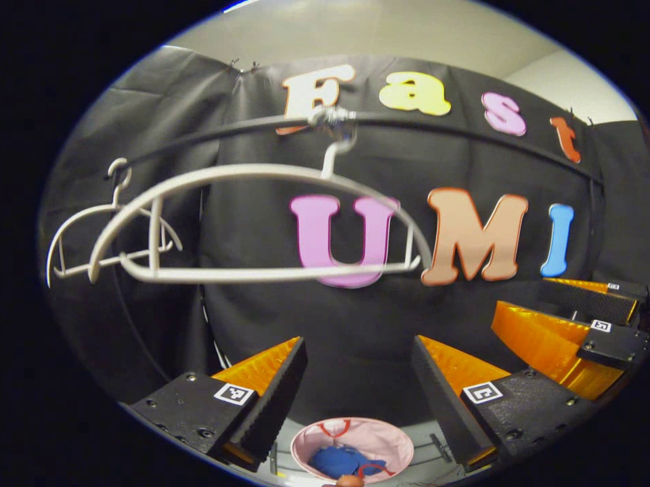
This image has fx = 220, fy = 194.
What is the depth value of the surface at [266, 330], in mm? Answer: About 597 mm.
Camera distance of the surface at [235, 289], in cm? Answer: About 58.5 cm.
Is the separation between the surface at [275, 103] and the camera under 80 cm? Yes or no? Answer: Yes.
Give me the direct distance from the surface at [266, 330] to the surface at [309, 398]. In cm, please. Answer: About 40.1 cm.
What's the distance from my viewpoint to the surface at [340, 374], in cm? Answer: About 59.3 cm.
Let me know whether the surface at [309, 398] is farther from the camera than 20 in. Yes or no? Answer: Yes.
